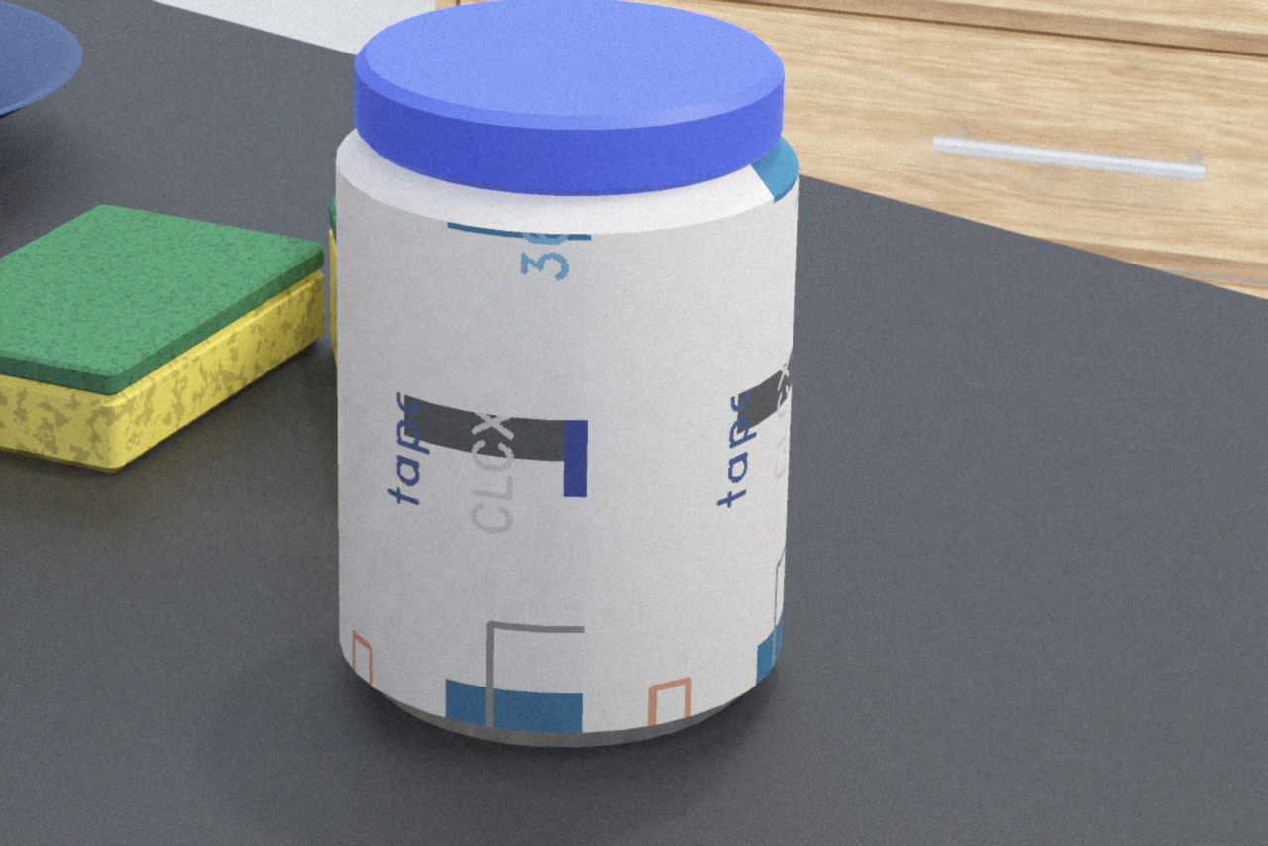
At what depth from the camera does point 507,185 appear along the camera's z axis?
69.0 cm

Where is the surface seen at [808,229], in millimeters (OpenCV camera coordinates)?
(45, -50, 1010)

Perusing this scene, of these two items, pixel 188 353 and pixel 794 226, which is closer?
pixel 794 226

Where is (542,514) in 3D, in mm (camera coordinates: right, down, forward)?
(-17, 17, 709)

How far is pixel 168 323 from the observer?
34.15 inches

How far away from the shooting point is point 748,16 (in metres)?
2.377

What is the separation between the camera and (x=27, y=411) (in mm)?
852

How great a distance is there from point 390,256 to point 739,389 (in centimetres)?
6.8

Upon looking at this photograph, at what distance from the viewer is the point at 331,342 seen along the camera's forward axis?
36.24 inches

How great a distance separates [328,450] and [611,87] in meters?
0.187

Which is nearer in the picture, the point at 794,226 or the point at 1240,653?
the point at 794,226

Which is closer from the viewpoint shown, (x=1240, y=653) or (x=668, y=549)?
(x=668, y=549)

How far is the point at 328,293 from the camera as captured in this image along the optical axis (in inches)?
37.70

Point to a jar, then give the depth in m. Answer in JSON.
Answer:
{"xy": [564, 368], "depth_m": 0.698}

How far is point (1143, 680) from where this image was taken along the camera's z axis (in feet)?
2.511

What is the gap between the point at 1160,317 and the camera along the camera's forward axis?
3.132 feet

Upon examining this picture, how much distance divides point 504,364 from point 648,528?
42mm

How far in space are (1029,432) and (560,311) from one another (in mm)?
216
